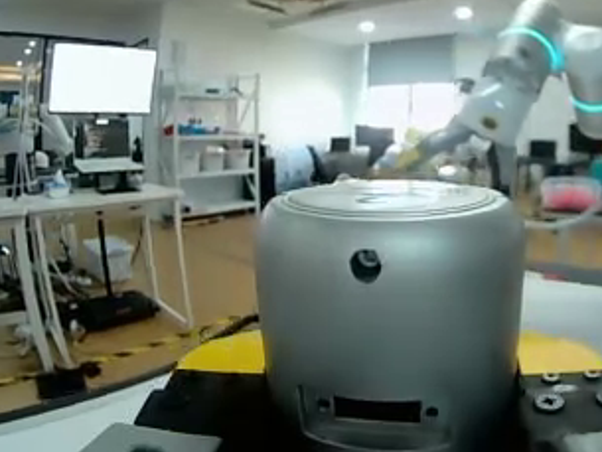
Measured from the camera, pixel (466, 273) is 6.5 cm away.
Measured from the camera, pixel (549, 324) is 48.1 cm away.
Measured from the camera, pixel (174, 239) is 397.5 cm away.
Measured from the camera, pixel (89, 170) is 189.8 cm away.
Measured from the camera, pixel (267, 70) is 534.6 cm away.
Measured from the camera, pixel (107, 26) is 486.4 cm away.
